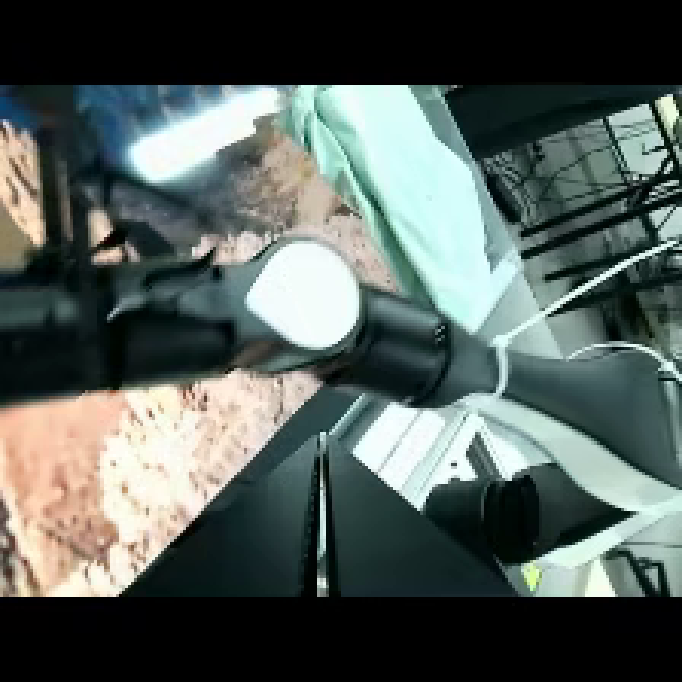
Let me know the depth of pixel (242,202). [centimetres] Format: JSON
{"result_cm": 69.9}
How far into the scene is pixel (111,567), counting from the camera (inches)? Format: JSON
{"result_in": 20.0}
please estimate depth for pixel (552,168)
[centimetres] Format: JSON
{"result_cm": 334.5}
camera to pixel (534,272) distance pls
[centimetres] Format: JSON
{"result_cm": 308.1}
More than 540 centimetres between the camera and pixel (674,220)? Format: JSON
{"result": false}
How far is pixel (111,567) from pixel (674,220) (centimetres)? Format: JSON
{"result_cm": 425.6}
